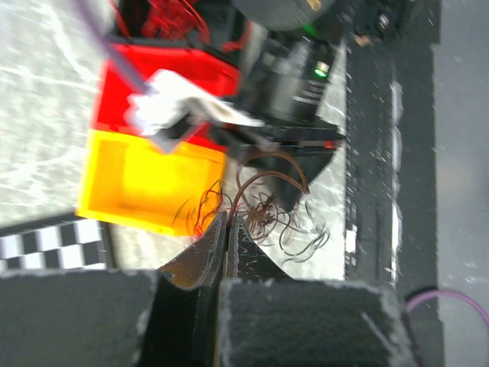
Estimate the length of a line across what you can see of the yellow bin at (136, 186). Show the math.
Real size ≈ 18.4 cm
Edge pixels: (83, 174), (216, 195)
Apparent size = √((216 - 83)² + (195 - 174)²) = 135 px
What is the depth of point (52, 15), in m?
0.522
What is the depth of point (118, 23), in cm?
41.3
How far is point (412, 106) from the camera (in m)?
0.411
